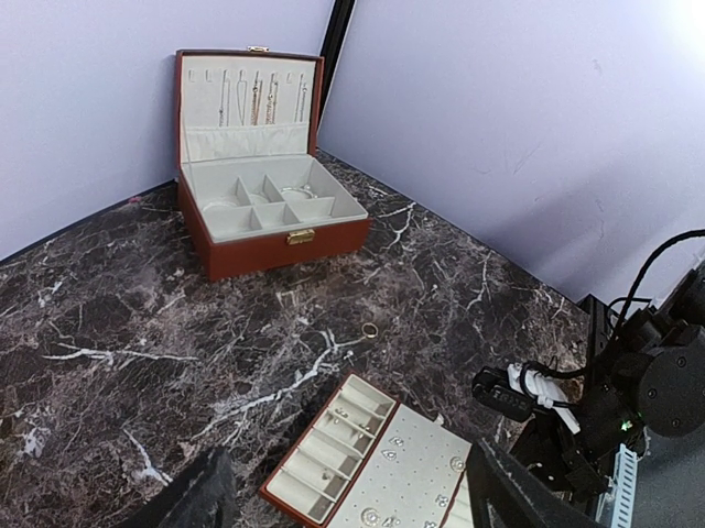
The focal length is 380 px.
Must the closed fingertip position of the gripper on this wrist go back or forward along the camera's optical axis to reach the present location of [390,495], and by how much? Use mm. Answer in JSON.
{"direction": "forward", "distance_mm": 191}

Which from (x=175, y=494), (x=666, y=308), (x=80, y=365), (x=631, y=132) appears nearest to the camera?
(x=175, y=494)

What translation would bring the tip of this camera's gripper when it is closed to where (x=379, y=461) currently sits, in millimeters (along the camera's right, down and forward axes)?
(30, 121, 213)

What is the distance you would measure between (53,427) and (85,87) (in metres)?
0.39

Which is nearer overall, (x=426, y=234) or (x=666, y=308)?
(x=666, y=308)

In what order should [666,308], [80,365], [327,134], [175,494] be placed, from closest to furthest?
[175,494]
[666,308]
[80,365]
[327,134]

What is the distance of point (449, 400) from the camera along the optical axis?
1.317 ft

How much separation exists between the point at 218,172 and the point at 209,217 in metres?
0.10

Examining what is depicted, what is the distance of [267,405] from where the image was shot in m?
0.34

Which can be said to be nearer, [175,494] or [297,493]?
[175,494]

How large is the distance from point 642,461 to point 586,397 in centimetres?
31.1

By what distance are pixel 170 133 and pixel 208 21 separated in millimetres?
186

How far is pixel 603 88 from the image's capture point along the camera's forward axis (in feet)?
1.62

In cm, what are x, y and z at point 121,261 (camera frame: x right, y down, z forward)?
(-27.9, -0.6, 42.0)

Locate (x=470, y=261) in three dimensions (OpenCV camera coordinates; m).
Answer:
(0.218, -0.008, 0.624)

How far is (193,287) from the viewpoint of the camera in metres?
0.42

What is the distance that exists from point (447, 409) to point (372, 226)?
0.33 m

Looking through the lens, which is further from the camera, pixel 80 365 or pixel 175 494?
pixel 80 365

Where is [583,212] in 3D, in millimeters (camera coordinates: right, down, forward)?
(454, -100, 613)

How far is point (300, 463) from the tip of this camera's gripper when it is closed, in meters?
0.24

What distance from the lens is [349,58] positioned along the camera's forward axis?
736 millimetres

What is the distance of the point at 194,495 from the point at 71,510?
0.28m

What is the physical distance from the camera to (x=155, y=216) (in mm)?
496

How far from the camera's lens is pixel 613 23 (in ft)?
1.41

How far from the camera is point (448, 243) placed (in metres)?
0.65

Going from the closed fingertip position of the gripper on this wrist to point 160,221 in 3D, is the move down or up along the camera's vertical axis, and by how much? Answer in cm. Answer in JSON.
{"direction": "up", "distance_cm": 11.6}

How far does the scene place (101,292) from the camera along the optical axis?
37.7cm
